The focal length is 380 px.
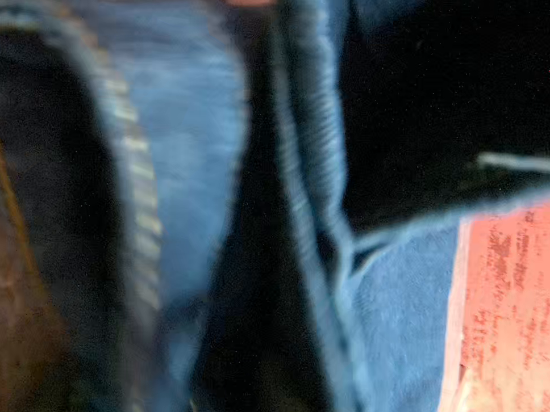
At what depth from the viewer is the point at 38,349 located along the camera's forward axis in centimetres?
8.5

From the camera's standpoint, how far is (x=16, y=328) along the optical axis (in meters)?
0.079

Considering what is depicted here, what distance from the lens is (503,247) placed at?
27.07 inches

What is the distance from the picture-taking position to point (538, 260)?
67.1 centimetres

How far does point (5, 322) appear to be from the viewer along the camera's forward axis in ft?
0.252

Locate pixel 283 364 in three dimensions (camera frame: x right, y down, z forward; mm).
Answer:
(1, 33, 96)

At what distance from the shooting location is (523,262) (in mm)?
679

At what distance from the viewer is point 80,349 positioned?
0.083 m

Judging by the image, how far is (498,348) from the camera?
2.349 ft

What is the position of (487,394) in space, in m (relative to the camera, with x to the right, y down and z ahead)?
(0.302, 0.260, 0.735)

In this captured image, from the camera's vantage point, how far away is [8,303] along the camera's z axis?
7.7 cm

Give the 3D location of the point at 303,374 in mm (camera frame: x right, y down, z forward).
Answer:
(5, 33, 92)
